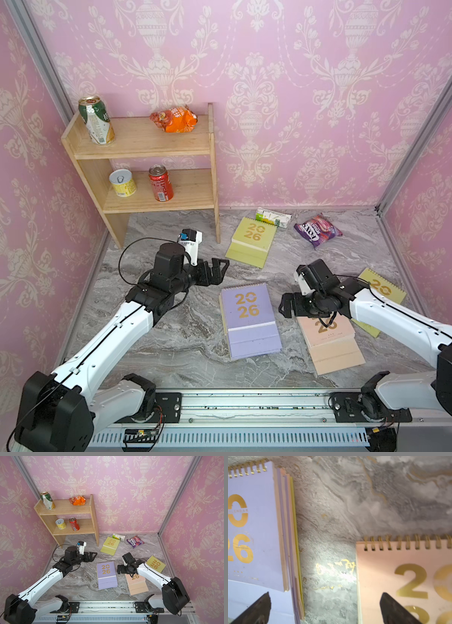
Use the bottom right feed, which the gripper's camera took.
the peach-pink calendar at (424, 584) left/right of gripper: right
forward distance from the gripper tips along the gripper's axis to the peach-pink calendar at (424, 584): 2.6 cm
